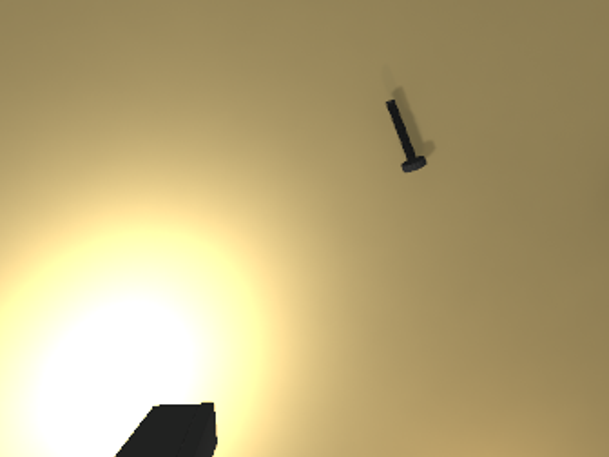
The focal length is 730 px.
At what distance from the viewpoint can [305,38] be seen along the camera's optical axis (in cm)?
33.2

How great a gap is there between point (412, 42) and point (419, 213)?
0.082 meters

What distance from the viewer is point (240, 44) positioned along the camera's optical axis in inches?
13.24

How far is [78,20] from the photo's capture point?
1.122 ft

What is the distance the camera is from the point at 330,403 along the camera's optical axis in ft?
1.287

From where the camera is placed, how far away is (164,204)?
0.367 meters

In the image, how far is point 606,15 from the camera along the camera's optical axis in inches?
12.22

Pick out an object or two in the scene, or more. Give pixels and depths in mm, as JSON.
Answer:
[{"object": "bolt", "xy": [405, 140], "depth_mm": 333}]

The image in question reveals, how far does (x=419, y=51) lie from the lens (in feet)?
1.072

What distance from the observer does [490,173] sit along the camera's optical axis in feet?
1.120

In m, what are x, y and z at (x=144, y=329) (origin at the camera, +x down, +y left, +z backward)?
(0.050, 0.080, -0.390)

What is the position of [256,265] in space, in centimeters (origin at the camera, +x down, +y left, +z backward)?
(1.8, 2.3, -37.2)
